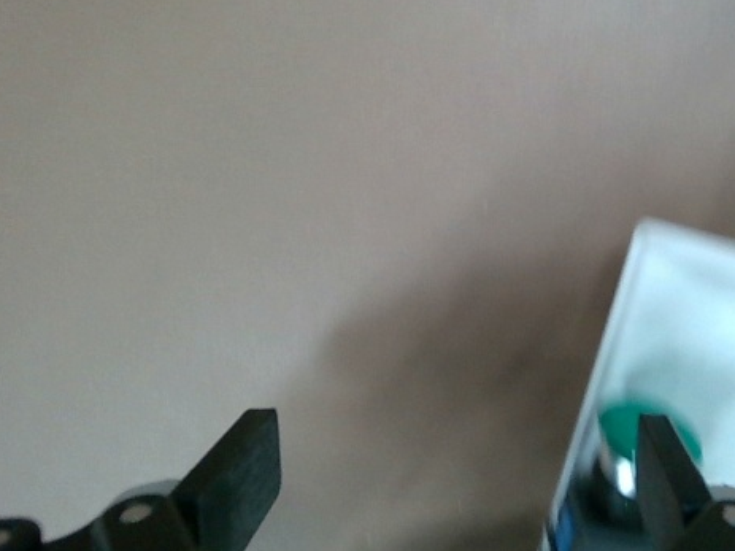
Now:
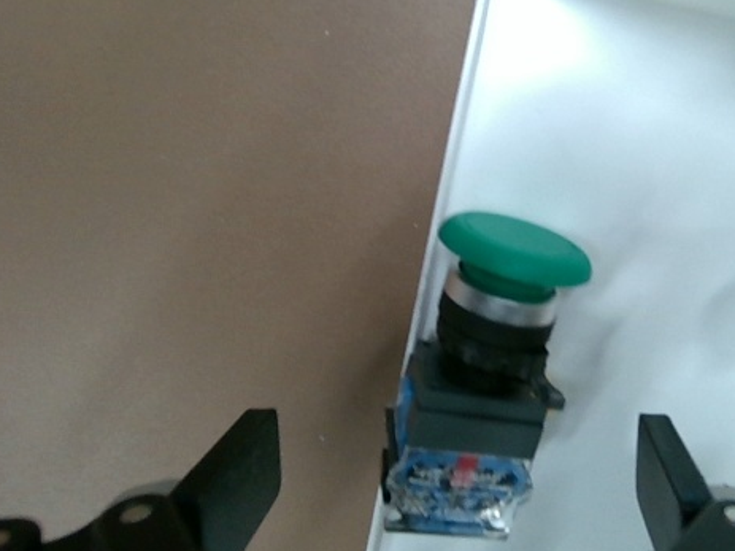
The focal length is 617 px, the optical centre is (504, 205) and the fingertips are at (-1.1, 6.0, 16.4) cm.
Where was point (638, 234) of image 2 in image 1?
[730, 417]
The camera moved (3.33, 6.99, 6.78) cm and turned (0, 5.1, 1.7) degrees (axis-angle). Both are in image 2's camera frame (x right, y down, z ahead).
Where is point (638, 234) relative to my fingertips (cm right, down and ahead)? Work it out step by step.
Match in image 1: (730, 417)
Lens distortion: small
Without the rotation = (730, 417) rotated by (0, -5.1, -1.7) degrees = (675, 405)
Disparity in y = 405 − 234 = 171 px
Pixels from centre = 405 − 205 = 200 px
Depth = (focal length × move down − pixels from centre × move ahead) ÷ disparity = (617 × 6.99 − 200 × 6.78) ÷ 171 = (4312.83 − 1356) ÷ 171 = 2956.83 ÷ 171 = 17.3 cm
Right of the camera = (x − centre x) × depth ÷ focal length = (638 − 504) × 17.3 ÷ 617 = 3.8 cm
Down from the camera = (y − centre y) × depth ÷ focal length = (234 − 205) × 17.3 ÷ 617 = 0.8 cm
From the fingertips = (right, down, depth) − fingertips = (3.8, 0.8, 17.3) − (-1.1, 6.0, 16.4) = (4.9, -5.2, 0.9) cm
Between the fingers? no
